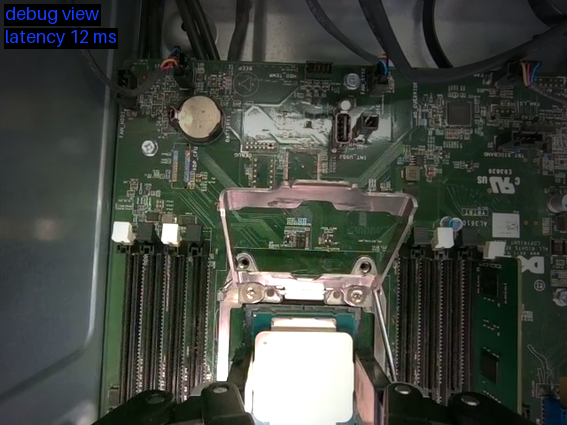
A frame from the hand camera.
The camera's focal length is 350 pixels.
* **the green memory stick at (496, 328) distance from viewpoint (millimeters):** 141
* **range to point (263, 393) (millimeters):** 150
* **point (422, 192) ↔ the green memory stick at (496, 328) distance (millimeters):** 65
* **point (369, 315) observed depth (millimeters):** 160
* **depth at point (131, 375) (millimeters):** 157
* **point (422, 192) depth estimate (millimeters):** 166
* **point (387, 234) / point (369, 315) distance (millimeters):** 38
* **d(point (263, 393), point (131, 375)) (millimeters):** 61
